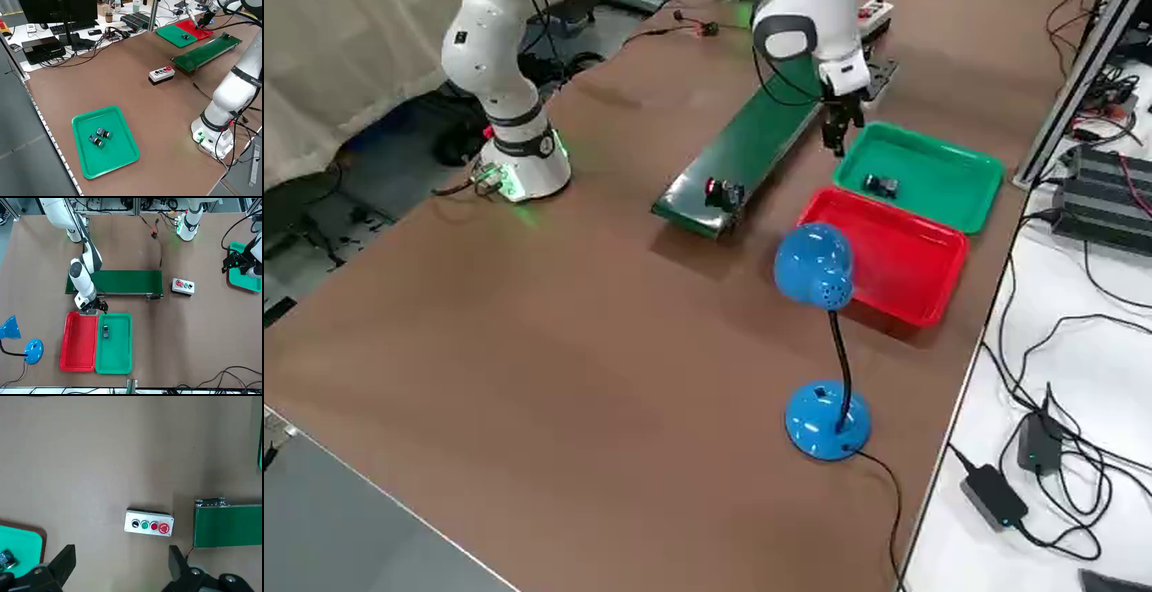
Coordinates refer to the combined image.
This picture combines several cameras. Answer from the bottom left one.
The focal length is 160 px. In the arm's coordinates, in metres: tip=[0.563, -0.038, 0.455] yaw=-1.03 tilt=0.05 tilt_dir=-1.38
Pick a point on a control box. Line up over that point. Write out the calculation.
Control box: pixel (149, 523)
Going straight down, the gripper lands at: (126, 492)
Error right in the picture: about 0.081 m
Error up in the picture: about -0.104 m
Picture right, in the arm's axes = (cos(yaw), sin(yaw)) = (cos(-1.03), sin(-1.03)) = (0.515, -0.857)
Picture up, in the arm's axes = (-sin(yaw), cos(yaw)) = (0.857, 0.515)
Move = error right * picture right + error up * picture up = 0.081 * (0.515, -0.857) + (-0.104) * (0.857, 0.515) = (-0.047, -0.123) m
Goal = tip + move = (0.563, -0.038) + (-0.047, -0.123) = (0.516, -0.161) m
Distance to move = sqrt((-0.047)^2 + (-0.123)^2) = 0.132 m
Already lined up (within 0.02 m)? 0.132 >= 0.02, so no
